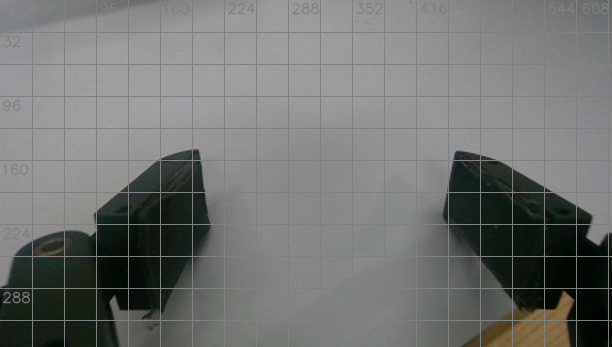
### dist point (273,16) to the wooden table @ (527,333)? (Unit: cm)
about 17.5 cm

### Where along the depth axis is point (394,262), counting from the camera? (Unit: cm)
about 9.8 cm

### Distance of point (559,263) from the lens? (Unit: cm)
about 6.0 cm

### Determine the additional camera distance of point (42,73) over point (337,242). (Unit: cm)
about 4.2 cm

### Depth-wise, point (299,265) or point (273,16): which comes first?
point (299,265)

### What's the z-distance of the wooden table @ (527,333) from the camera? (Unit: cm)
about 7.9 cm

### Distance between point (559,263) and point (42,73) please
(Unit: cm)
about 20.0 cm

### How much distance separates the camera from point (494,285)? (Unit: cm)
about 9.5 cm

